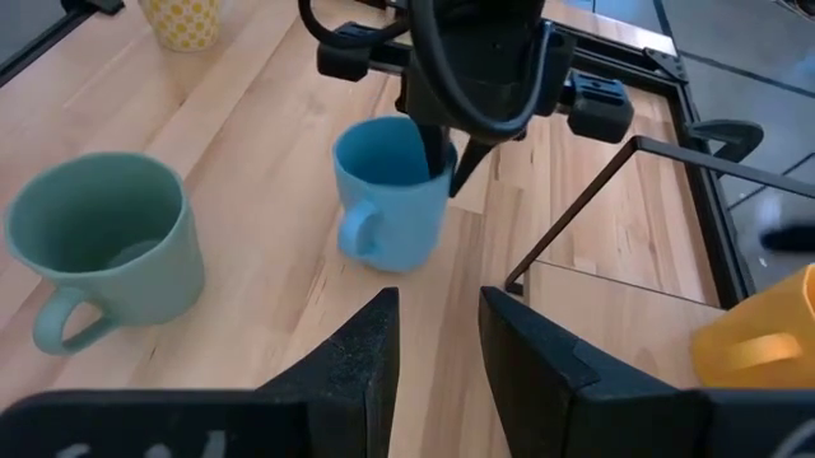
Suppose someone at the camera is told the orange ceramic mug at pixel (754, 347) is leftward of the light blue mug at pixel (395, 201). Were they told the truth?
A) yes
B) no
B)
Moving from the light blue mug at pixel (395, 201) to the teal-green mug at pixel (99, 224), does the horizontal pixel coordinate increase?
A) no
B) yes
A)
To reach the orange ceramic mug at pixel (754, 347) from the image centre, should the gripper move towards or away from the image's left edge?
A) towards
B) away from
B)
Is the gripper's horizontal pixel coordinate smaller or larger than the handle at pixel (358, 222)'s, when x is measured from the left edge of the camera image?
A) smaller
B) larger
B)
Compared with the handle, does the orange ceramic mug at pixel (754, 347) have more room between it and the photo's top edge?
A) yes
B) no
A)
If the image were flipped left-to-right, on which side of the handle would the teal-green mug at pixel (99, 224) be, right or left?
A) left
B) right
B)
